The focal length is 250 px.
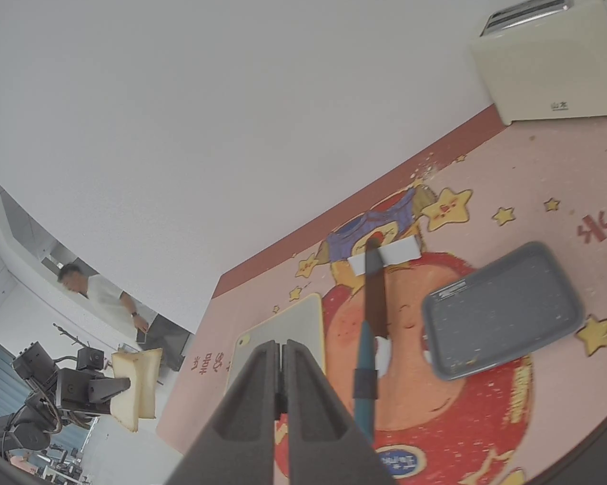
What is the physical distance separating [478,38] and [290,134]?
0.392 meters

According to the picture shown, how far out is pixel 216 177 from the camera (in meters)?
0.610

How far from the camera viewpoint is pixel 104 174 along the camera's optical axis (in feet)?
2.141

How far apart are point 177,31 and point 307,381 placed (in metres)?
0.596

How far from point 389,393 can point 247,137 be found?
0.538 metres

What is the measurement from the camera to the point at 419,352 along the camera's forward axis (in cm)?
26.7

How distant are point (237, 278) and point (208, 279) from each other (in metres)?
0.260

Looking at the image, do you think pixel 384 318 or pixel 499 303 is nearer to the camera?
pixel 499 303

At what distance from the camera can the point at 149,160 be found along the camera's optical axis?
1.944ft

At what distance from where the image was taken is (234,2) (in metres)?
0.308

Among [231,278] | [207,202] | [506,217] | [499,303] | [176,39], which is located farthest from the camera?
[231,278]

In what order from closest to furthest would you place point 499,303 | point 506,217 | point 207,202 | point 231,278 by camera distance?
point 499,303
point 506,217
point 207,202
point 231,278

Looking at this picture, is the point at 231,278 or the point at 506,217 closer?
the point at 506,217

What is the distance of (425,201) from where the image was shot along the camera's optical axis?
15.79 inches

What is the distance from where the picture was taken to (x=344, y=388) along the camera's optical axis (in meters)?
0.303

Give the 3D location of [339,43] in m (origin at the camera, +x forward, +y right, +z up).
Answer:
(0.353, 0.072, 0.351)

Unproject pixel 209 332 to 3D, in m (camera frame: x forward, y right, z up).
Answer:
(0.701, -0.282, -0.282)

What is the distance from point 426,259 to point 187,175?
606 mm

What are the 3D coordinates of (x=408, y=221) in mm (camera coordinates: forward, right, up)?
(408, 181, 35)

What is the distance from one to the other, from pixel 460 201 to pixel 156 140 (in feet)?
2.276

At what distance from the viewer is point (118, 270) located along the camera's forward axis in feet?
3.731

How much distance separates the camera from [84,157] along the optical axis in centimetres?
61.0
